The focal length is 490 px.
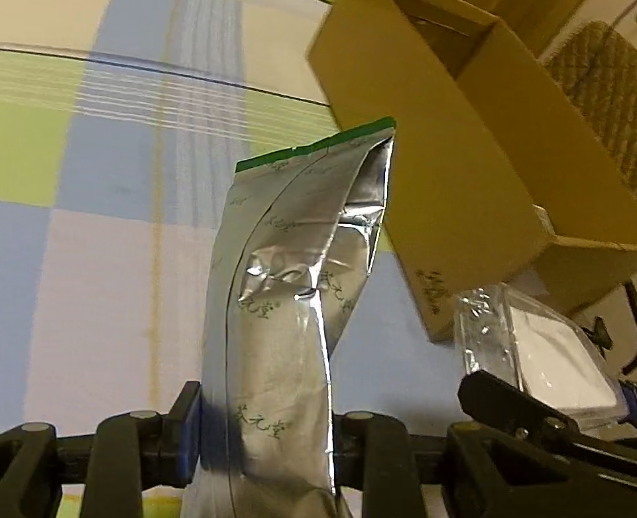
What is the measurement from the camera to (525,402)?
17.0cm

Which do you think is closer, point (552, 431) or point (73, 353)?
point (552, 431)

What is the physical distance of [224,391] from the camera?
0.390 ft

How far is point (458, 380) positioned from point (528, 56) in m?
0.370

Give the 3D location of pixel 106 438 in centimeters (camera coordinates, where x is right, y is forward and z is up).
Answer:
(-4.0, 8.4, -3.4)

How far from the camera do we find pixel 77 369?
0.234 meters

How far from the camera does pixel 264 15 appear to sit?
527 mm

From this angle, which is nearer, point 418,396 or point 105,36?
point 418,396

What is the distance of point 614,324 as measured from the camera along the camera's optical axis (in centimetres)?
84.4

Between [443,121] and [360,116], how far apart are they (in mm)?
108

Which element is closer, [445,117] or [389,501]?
[389,501]

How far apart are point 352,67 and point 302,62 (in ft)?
0.301

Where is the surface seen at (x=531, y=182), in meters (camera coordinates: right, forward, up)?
(0.236, 0.506, 0.084)

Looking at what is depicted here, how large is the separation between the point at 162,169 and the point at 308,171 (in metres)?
0.224

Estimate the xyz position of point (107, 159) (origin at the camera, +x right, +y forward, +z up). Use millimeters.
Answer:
(-147, 321, 71)

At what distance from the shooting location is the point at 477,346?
0.652 feet

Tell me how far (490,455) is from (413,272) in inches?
11.34

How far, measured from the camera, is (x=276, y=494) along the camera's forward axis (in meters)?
0.105

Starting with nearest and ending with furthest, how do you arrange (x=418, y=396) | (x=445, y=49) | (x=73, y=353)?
(x=73, y=353), (x=418, y=396), (x=445, y=49)

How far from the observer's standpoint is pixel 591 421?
0.586 feet

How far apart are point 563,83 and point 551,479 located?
3.341 feet

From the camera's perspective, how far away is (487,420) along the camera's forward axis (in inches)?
7.16

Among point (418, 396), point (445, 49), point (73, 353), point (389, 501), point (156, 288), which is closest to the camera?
point (389, 501)
